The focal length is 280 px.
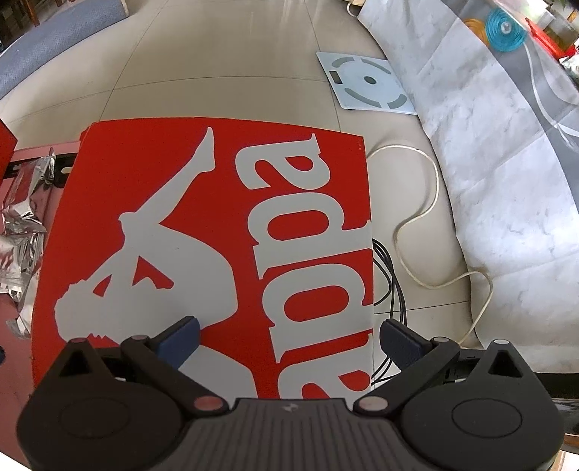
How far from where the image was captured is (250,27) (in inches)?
29.69

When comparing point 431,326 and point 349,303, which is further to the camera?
point 431,326

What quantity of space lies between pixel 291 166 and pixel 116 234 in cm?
13.1

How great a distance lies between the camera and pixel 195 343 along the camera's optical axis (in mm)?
119

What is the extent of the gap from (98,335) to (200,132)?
0.162 meters

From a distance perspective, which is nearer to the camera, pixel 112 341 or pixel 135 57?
pixel 112 341

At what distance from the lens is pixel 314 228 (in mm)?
181

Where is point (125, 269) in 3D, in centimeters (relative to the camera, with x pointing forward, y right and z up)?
(15.7, -10.5, -2.0)

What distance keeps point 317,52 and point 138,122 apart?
747 millimetres

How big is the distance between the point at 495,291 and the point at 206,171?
0.547m

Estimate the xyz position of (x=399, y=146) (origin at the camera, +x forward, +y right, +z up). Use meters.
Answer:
(0.629, 0.269, 0.220)

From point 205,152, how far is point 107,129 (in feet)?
0.324

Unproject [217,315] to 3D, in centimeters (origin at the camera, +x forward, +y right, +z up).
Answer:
(15.6, -4.2, -4.6)

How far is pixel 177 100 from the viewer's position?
59.6 cm

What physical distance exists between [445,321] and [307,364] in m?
0.482

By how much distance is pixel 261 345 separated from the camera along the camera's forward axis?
152 millimetres

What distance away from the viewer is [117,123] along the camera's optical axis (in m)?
0.193

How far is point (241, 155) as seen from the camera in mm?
194

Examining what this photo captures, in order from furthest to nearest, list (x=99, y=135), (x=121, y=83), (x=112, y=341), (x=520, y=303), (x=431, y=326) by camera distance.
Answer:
(x=121, y=83) → (x=431, y=326) → (x=520, y=303) → (x=99, y=135) → (x=112, y=341)

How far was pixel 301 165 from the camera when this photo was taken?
0.197 meters

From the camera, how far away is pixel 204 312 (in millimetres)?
155

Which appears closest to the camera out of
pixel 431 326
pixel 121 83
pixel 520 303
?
pixel 520 303

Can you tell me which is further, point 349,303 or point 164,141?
point 164,141
